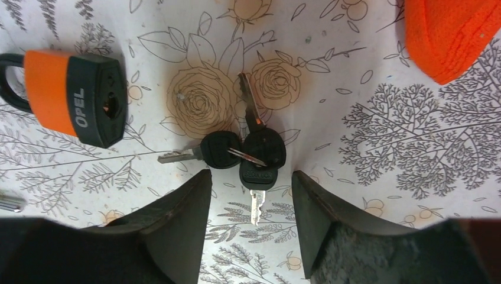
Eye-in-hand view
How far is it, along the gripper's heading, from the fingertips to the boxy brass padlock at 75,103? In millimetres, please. About 11 mm
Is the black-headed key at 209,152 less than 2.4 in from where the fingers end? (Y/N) Y
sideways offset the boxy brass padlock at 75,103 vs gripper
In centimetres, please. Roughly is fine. Left 8 cm
